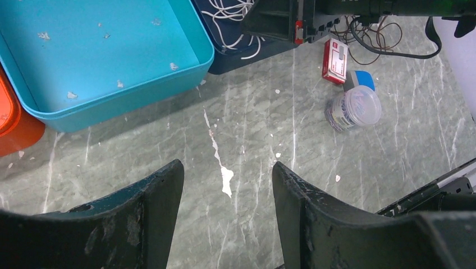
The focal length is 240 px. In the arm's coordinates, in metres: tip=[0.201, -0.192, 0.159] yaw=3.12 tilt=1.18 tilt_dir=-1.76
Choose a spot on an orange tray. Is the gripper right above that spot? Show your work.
Orange tray: at (22, 129)
Where the gripper would land: (182, 181)
Error right in the image ≈ -0.148 m
Error up in the image ≈ 0.035 m
Image right, in the arm's axes = (cos(yaw), sin(yaw)) = (cos(3.12), sin(3.12)) = (-1.000, 0.022)
Image up, in the arm's axes = (-sin(yaw), cos(yaw)) = (-0.022, -1.000)
Move = error right × image right + error up × image up = -0.148 × (-1.000, 0.022) + 0.035 × (-0.022, -1.000) = (0.147, -0.038) m
Goal = tip + move = (0.201, -0.192) + (0.147, -0.038) = (0.348, -0.230) m
Distance to move = √(0.147² + (-0.038)²) = 0.152 m
Lined up (within 0.02 m)? 0.152 ≥ 0.02, so no
